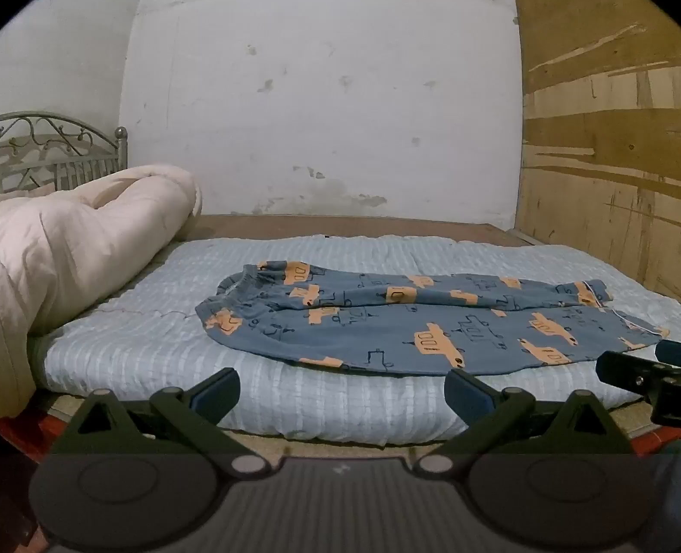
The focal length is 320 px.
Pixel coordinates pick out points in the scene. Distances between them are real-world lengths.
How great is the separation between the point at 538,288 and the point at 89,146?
192.0 centimetres

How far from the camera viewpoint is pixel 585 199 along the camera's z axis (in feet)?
3.041

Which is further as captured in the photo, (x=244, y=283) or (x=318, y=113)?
(x=318, y=113)

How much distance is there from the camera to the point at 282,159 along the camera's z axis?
1500 millimetres

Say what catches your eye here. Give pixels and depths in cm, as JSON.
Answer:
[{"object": "bed", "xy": [124, 349], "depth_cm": 27.4}, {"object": "pants", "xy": [418, 327], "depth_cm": 35.6}]

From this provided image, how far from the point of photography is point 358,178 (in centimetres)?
151.9

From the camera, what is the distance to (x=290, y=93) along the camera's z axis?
1385mm

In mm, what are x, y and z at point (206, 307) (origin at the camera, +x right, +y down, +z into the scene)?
(-143, 32, 320)

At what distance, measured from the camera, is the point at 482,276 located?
55.3 centimetres

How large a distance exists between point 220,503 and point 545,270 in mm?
757

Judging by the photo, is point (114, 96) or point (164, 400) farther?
point (114, 96)

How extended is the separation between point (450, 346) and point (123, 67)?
7.005 feet

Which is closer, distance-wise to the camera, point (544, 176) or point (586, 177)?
point (586, 177)

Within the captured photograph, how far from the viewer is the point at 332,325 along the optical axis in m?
0.352

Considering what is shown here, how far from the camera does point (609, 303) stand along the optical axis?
0.436 meters

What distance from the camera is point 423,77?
133.5 centimetres

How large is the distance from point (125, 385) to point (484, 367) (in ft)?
1.133

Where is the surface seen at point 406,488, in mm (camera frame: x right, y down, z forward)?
(12, 40, 50)
